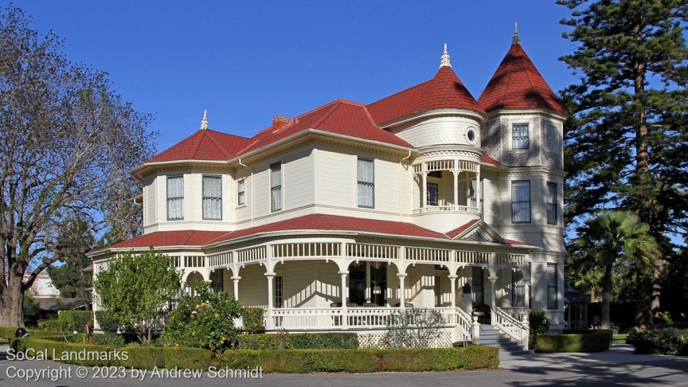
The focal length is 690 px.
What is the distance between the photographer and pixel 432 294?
28.4m

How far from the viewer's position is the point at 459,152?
92.8 feet

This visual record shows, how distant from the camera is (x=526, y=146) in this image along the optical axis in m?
32.7

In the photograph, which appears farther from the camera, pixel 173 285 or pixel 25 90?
pixel 25 90

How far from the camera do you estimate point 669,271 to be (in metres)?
42.3

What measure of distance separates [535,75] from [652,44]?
23.3ft

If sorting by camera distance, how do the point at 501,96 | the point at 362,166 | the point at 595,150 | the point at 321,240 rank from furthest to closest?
1. the point at 595,150
2. the point at 501,96
3. the point at 362,166
4. the point at 321,240

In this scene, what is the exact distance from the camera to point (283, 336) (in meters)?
22.5

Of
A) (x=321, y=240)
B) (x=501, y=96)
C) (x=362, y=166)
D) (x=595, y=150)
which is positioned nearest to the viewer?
(x=321, y=240)

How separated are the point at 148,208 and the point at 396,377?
57.2 feet

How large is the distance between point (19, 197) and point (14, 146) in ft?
13.0

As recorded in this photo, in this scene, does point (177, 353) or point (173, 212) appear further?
point (173, 212)

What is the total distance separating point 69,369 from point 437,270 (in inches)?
594

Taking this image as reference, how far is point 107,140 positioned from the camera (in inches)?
1677

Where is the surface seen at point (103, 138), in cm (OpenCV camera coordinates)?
(-1470, -339, 4234)

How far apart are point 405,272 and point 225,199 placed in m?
9.92

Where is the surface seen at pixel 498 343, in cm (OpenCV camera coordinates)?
(591, 575, 2652)

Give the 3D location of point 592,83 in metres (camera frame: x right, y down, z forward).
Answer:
(14.60, -6.44, 40.59)

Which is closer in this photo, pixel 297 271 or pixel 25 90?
pixel 297 271

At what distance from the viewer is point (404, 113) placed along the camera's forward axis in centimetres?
2967

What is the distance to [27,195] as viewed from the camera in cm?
4088

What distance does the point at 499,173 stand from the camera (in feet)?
107

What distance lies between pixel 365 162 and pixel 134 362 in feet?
39.9
